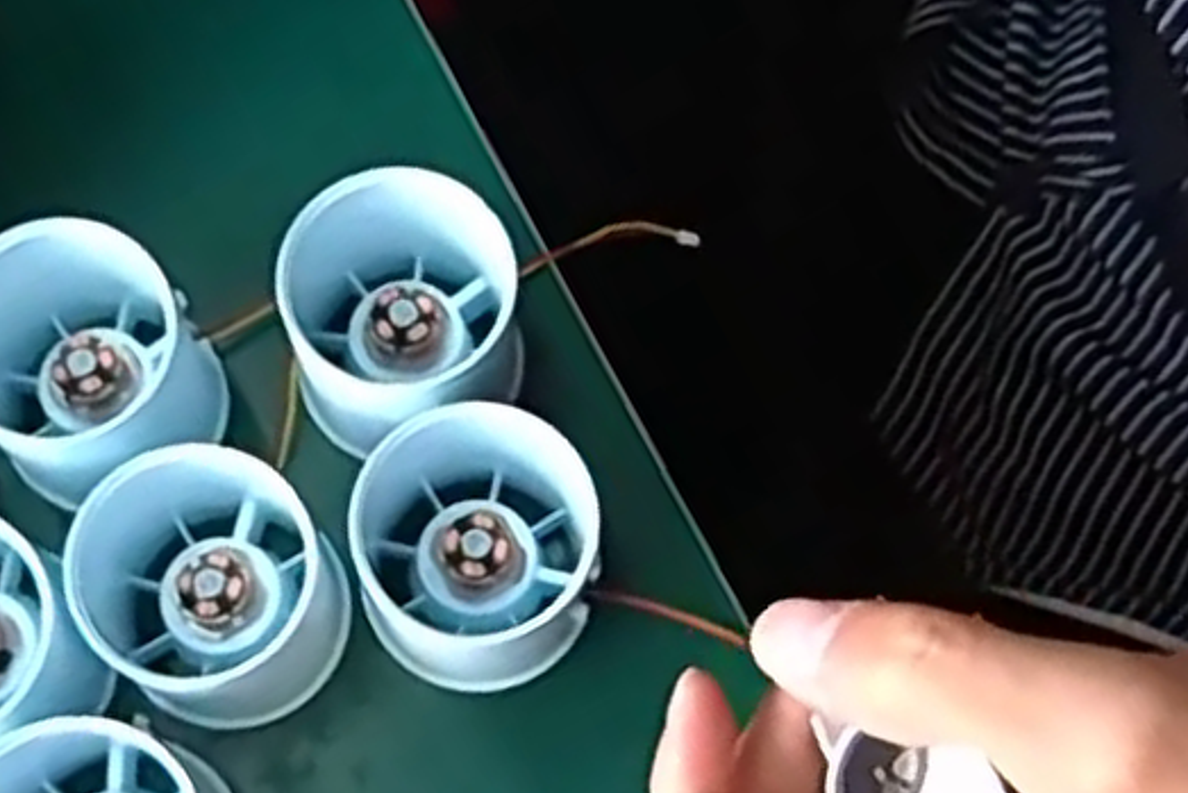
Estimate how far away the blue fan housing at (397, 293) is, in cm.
33.5
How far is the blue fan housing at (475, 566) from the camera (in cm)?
32.7
